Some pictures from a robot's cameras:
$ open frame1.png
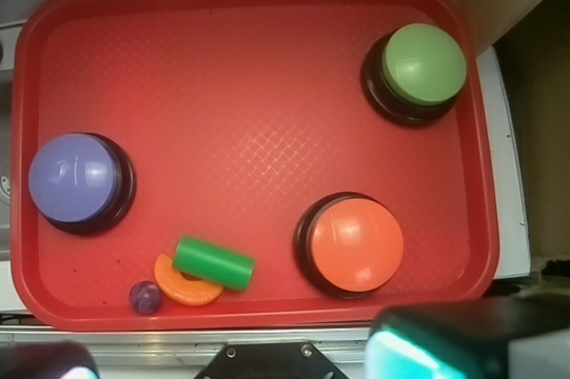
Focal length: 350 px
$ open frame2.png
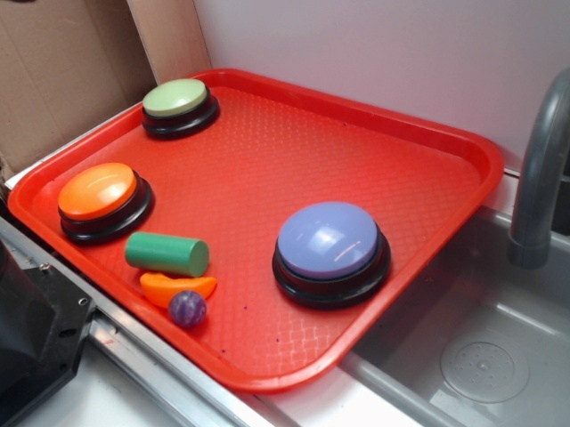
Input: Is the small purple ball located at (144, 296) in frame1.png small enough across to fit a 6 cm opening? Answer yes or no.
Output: Yes
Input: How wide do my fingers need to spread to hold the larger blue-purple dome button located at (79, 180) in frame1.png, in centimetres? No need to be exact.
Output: The larger blue-purple dome button located at (79, 180) in frame1.png: about 8 cm.
